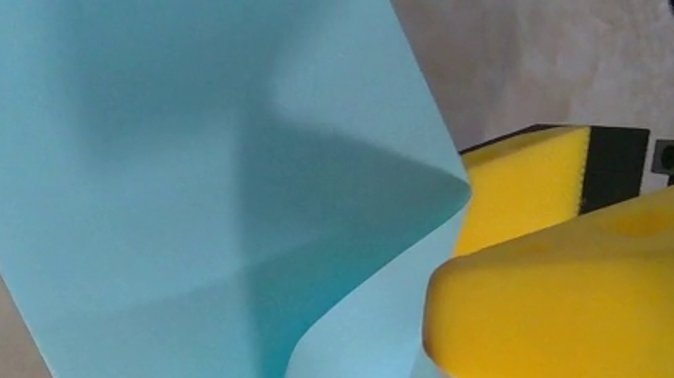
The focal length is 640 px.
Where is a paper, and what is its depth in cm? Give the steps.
Position in the image: (169, 86)
Edges: (1, 270), (415, 66)
Size in the image = √((415 − 1)² + (270 − 66)²) = 462 px
Physical size ≈ 9.7 cm
Distance = focal length × physical size / size in the image = 640 × 9.7 / 462 = 13.4 cm
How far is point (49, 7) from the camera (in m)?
0.118
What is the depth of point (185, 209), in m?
0.127
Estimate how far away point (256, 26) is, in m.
0.131
